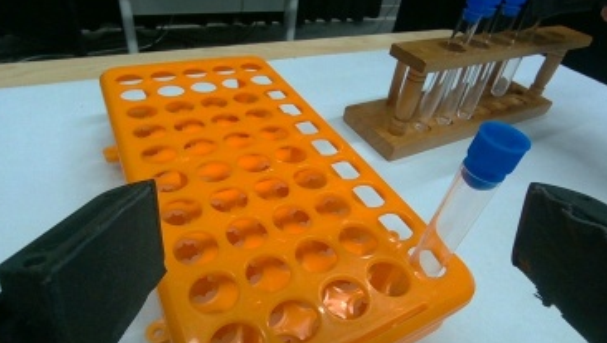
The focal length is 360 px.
range to the spot at (116, 125): 20.7 cm
the spot at (100, 70) / the spot at (581, 120) distance: 53.7 cm
the spot at (511, 211) range from camera: 26.8 cm
